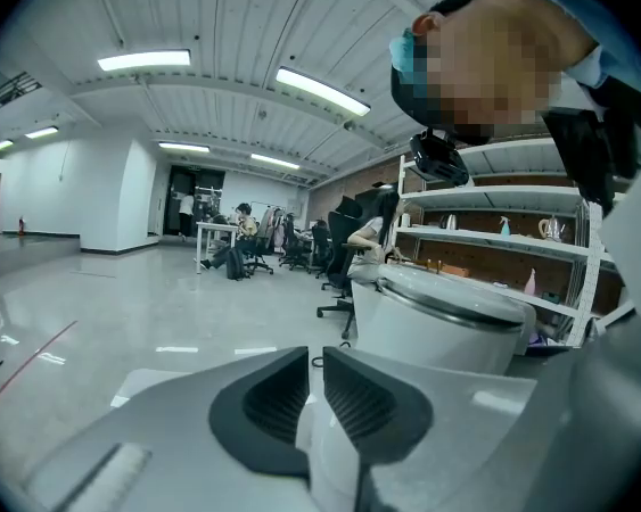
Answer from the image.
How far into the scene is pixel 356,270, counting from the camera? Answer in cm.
~133.9 centimeters
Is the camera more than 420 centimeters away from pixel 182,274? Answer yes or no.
No
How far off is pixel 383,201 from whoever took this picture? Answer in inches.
~49.0 inches
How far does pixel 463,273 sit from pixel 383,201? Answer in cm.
~105.2 centimeters
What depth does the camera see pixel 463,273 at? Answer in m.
~1.355 meters
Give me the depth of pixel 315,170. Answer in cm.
~445.0 centimeters
